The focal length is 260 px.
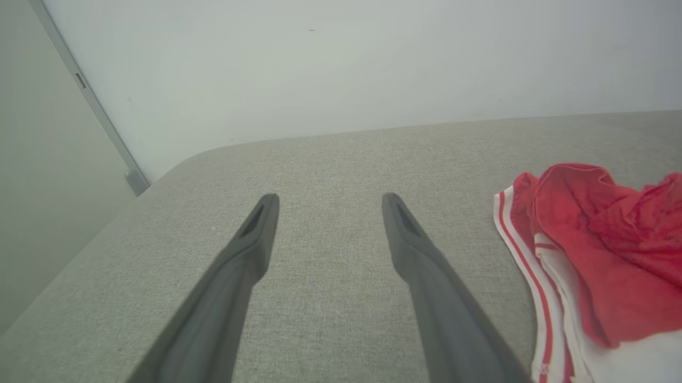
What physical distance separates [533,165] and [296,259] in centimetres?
28.4

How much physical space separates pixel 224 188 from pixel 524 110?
0.67m

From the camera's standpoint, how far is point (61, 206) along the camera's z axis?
58.1 cm

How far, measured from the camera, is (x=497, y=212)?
238mm

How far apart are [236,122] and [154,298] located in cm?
54.6

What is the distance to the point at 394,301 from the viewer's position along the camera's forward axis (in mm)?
193

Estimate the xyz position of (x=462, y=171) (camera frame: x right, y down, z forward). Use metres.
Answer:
(0.144, -0.013, 0.306)

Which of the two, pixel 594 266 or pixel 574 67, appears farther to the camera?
pixel 574 67

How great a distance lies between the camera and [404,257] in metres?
0.08

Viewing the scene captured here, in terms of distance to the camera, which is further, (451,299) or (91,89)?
(91,89)

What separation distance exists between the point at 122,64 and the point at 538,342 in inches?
35.79

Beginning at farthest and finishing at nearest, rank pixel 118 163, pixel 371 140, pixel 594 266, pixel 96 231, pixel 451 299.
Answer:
1. pixel 118 163
2. pixel 96 231
3. pixel 371 140
4. pixel 594 266
5. pixel 451 299

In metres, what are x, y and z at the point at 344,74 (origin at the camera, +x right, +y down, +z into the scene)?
(0.008, -0.251, 0.596)

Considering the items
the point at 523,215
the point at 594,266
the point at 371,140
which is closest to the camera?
the point at 594,266

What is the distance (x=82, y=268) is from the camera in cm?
27.9

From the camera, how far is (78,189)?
0.62 metres

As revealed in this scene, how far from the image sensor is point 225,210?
12.24 inches

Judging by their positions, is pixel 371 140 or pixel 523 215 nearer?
pixel 523 215

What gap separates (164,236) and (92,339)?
11.3cm

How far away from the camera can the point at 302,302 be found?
0.20 meters

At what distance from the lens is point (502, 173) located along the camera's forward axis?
291mm

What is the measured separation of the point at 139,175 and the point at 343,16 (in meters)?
0.77

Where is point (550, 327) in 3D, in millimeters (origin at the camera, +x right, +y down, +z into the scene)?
(136, 94, 161)
